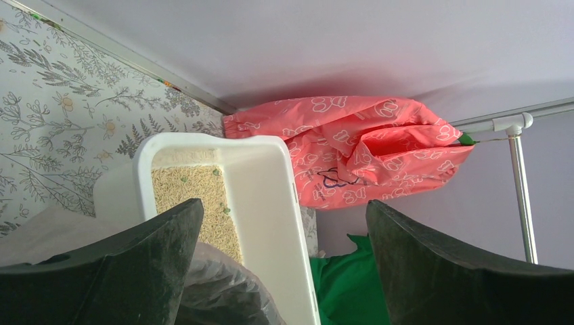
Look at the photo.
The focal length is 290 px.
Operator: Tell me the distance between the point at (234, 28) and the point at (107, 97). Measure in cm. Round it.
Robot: about 21cm
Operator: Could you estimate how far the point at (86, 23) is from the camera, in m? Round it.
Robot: about 0.41m
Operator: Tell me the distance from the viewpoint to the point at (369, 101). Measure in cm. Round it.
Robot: about 53cm
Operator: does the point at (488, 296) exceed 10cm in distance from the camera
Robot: nope
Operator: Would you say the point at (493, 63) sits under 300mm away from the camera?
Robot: nope
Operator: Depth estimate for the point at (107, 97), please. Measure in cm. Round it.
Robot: about 41cm
